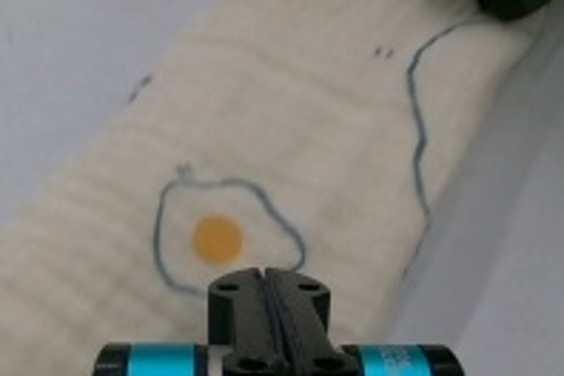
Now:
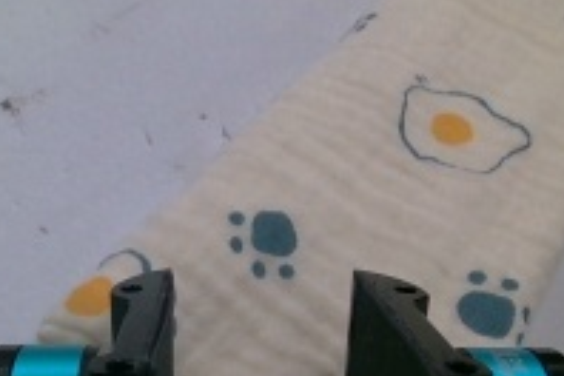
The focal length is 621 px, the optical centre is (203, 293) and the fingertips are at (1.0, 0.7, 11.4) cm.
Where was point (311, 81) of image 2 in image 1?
[56, 184]
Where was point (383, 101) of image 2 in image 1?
[134, 208]
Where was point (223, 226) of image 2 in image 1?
out of view
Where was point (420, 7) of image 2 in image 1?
[197, 64]
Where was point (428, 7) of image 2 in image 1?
[206, 62]
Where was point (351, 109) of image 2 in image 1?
[96, 224]
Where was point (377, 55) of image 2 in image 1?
[135, 141]
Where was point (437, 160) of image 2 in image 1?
[195, 291]
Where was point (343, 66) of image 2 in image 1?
[94, 161]
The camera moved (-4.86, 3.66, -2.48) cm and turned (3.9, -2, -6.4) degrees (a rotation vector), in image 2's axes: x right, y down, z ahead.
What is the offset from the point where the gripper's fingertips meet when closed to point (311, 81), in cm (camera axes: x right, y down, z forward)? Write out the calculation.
Match in image 1: (56, 184)
Lens distortion: small
With the camera's turn undone = (56, 184) rotated by (-3.9, 2, 6.4) degrees = (91, 213)
Disparity in x = 91 - 311 = -220 px
Pixels from centre = 91 - 203 = -112 px
Depth = (focal length · move right - pixels from centre · move ahead) / disparity = (621 · (-4.86) - (-112) · (-2.48)) / (-220) = (-3018.06 - 277.76) / (-220) = -3295.82 / (-220) = 15.0 cm
Right of the camera = (x - centre x) · depth / focal length = (311 - 203) · 15.0 / 621 = 2.6 cm
Down from the camera = (y - centre y) · depth / focal length = (81 - 293) · 15.0 / 621 = -5.1 cm
Offset = (right, down, depth) - fingertips = (2.6, -5.1, 15.0) - (1.0, 0.7, 11.4) = (1.6, -5.8, 3.6) cm
Is that point where the fingertips would close? no
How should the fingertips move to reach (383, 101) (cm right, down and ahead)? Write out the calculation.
Match in image 1: (134, 208)
Lens distortion: small
With the camera's turn undone = (134, 208) rotated by (-3.9, 2, 6.4) degrees = (164, 245)
Disparity in x = 164 - 383 = -219 px
Pixels from centre = 164 - 203 = -39 px
Depth = (focal length · move right - pixels from centre · move ahead) / disparity = (621 · (-4.86) - (-39) · (-2.48)) / (-219) = (-3018.06 - 96.72) / (-219) = -3114.78 / (-219) = 14.2 cm
Right of the camera = (x - centre x) · depth / focal length = (383 - 203) · 14.2 / 621 = 4.1 cm
Down from the camera = (y - centre y) · depth / focal length = (101 - 293) · 14.2 / 621 = -4.4 cm
Offset = (right, down, depth) - fingertips = (4.1, -4.4, 14.2) - (1.0, 0.7, 11.4) = (3.1, -5.1, 2.8) cm
Is that point where the fingertips would close? no
